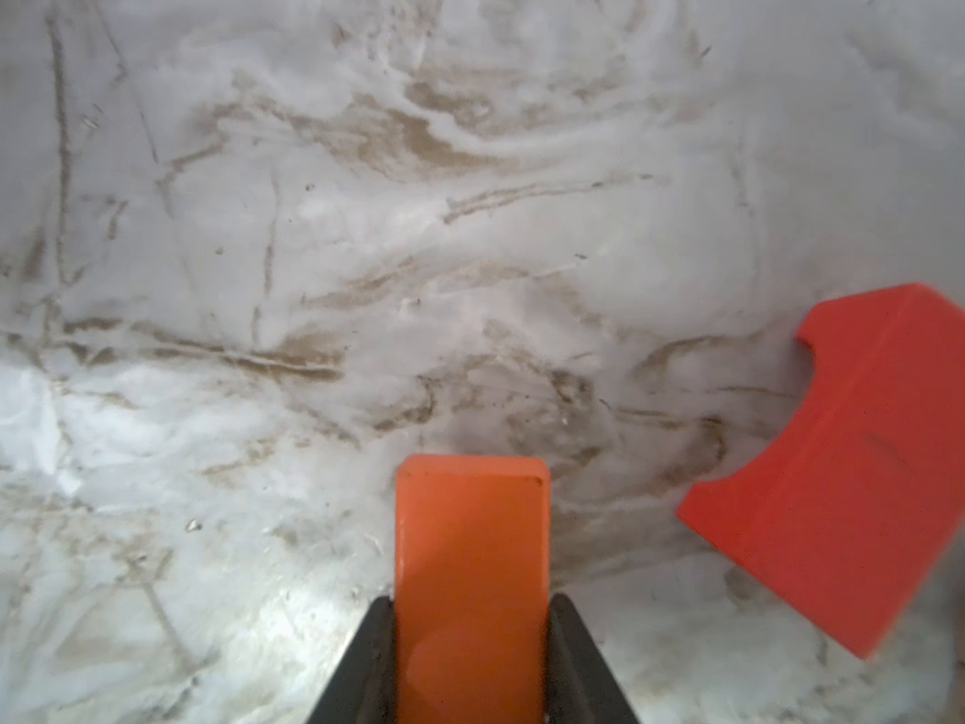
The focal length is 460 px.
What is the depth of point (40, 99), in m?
0.13
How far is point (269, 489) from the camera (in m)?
0.12
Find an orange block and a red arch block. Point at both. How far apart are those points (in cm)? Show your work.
Orange block: pixel (469, 504), depth ~ 8.7 cm
Red arch block: pixel (839, 516), depth ~ 8.5 cm
Difference across the image ~ 6.8 cm
Depth difference = 8.7 - 8.5 = 0.2 cm
Distance = sqrt(difference across the image**2 + depth difference**2) = sqrt(6.8**2 + 0.2**2) = 6.8 cm
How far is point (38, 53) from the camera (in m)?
0.13
